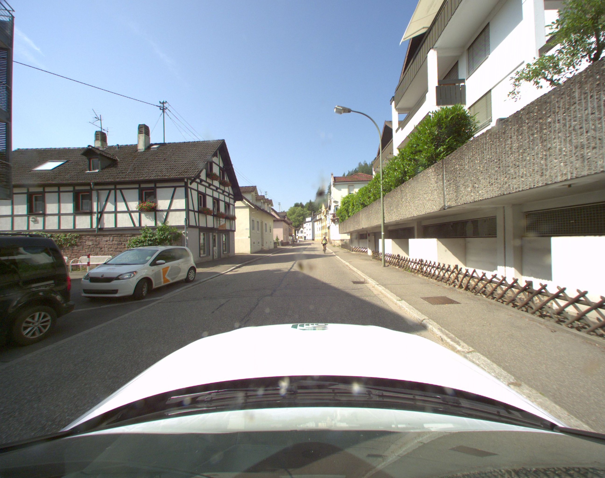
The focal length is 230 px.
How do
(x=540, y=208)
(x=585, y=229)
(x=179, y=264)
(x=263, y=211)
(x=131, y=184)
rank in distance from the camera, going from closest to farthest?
(x=585, y=229)
(x=540, y=208)
(x=179, y=264)
(x=131, y=184)
(x=263, y=211)

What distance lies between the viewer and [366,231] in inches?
823

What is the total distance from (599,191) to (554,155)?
200 centimetres

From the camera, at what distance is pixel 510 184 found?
12.8ft

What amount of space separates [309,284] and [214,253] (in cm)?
1249

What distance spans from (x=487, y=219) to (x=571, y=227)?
2237 millimetres

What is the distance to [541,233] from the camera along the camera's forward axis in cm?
521

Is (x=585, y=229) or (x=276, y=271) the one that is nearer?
(x=585, y=229)

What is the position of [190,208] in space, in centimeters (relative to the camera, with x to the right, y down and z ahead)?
(-725, -179, 1411)

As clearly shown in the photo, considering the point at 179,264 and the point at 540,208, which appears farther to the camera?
the point at 179,264

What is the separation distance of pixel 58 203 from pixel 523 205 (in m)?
22.7

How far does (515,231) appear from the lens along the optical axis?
5.68m

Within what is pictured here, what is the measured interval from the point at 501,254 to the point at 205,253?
640 inches

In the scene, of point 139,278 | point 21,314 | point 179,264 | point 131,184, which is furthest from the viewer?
point 131,184

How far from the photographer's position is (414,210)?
7728 millimetres

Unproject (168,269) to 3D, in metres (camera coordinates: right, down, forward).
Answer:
(-4.62, 1.05, 7.58)

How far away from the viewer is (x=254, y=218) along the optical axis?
2707cm

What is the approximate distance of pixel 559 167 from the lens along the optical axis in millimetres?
3147

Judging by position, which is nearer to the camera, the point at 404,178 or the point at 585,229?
the point at 585,229

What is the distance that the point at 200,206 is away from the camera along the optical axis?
16.0 meters

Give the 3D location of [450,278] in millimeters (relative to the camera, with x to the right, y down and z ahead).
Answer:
(3944, 1110, 6231)

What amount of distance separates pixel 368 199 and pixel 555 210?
9449 mm

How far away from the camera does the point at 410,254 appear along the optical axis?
9.87m
